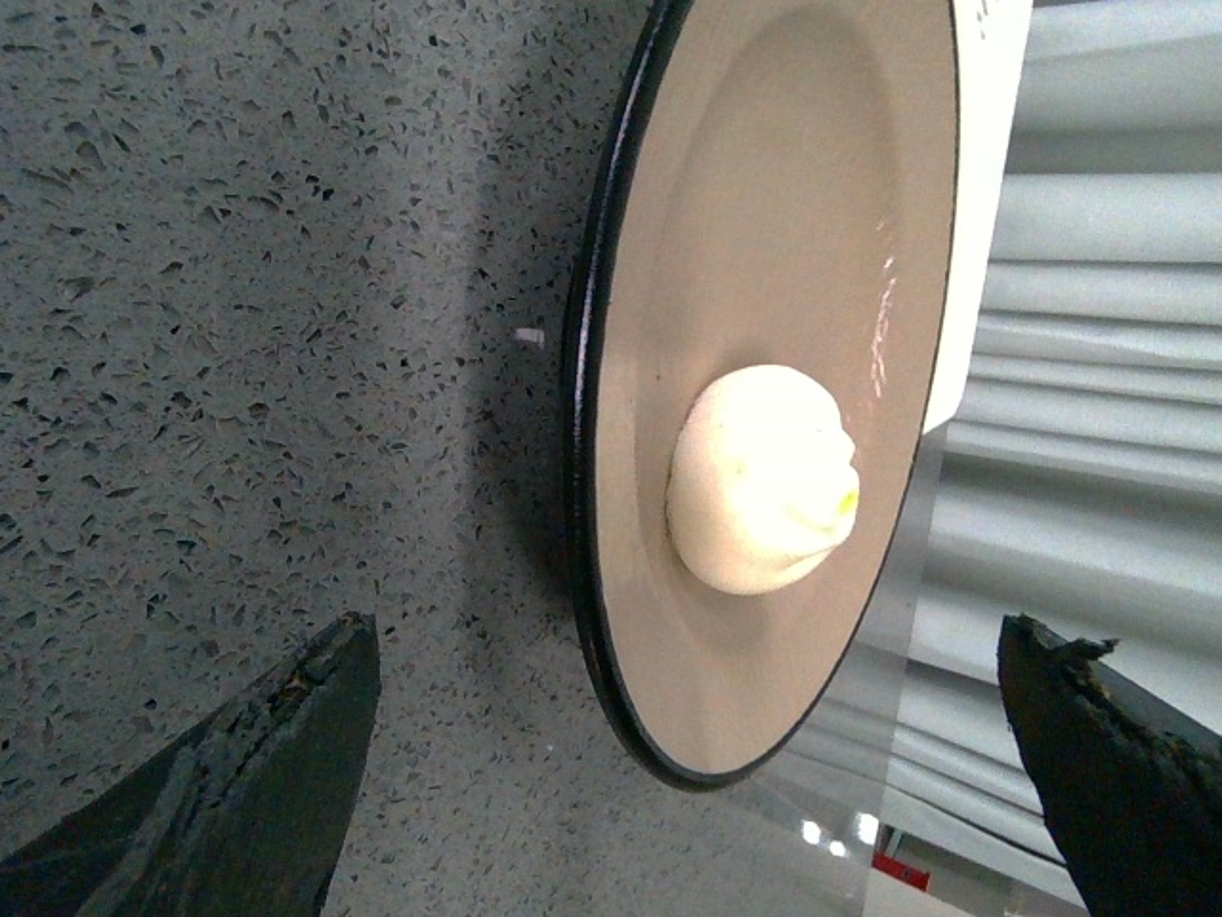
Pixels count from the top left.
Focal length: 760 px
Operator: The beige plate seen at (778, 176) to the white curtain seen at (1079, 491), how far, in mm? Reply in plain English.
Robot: The distance of the beige plate seen at (778, 176) from the white curtain seen at (1079, 491) is about 506 mm.
